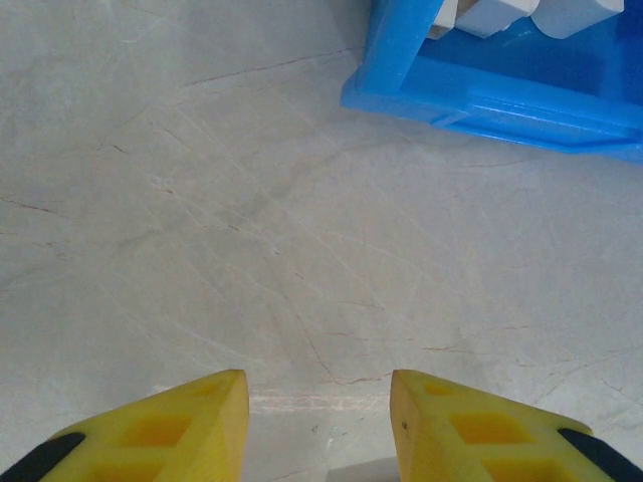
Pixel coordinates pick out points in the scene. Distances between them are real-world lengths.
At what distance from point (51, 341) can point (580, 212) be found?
0.899 feet

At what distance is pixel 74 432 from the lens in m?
0.06

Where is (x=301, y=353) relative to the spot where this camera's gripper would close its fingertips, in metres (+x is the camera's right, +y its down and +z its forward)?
(-0.008, 0.021, 0.105)

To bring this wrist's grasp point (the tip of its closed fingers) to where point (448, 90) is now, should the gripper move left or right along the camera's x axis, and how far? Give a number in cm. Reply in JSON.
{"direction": "right", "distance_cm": 4.5}

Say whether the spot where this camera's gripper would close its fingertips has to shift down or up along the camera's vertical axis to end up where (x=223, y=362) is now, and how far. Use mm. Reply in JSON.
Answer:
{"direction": "down", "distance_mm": 23}

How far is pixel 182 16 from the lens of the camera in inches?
6.60

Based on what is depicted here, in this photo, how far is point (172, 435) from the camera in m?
0.07

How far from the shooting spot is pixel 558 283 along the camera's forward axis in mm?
217

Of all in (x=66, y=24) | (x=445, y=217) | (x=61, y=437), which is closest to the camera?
(x=61, y=437)

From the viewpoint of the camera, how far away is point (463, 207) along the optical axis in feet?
0.66

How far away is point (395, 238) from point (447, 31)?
96 millimetres

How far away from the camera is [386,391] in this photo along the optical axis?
0.685 ft

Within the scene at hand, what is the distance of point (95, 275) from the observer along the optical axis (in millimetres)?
176

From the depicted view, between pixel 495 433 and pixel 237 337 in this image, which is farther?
pixel 237 337

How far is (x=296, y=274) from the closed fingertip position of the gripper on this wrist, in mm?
102

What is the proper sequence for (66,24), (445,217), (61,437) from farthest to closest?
(445,217) → (66,24) → (61,437)

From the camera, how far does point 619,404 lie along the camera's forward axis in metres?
0.24

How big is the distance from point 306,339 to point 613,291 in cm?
17.9

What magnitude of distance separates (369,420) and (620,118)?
177 millimetres

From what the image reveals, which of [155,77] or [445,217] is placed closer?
[155,77]

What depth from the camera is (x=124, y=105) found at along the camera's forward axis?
169 mm

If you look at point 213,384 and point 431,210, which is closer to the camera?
point 213,384

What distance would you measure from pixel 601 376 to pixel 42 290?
11.88 inches

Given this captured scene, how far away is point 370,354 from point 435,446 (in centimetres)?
14.6

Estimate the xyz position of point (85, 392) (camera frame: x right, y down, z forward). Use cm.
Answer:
(-10.8, 7.0, 18.3)

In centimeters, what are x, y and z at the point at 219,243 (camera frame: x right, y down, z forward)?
(-4.5, 0.1, 18.4)

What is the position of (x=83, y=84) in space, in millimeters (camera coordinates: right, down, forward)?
(-98, -67, 165)
